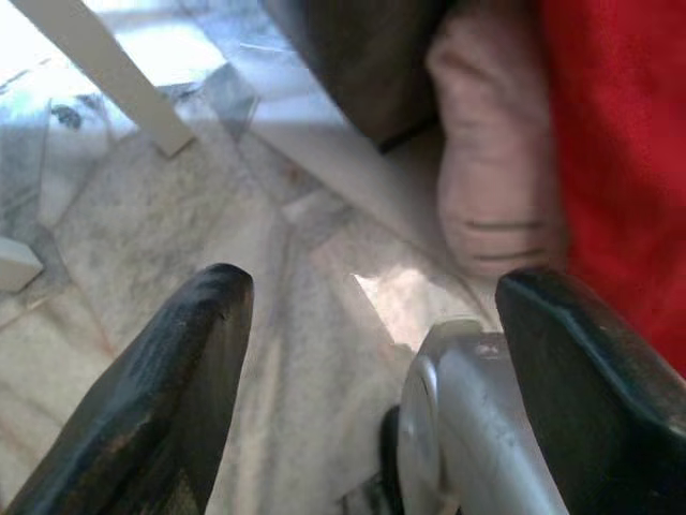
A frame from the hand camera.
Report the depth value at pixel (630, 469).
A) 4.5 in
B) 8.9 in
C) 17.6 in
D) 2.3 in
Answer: D)
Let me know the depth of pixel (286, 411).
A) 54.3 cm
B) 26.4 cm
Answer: A)
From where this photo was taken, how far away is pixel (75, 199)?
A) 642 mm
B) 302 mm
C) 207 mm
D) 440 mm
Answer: A)
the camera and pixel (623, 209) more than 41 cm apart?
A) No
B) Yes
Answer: A)
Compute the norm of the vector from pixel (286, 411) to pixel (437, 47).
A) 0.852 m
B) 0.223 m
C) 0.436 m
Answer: C)
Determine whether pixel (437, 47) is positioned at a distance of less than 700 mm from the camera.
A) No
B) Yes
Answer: B)
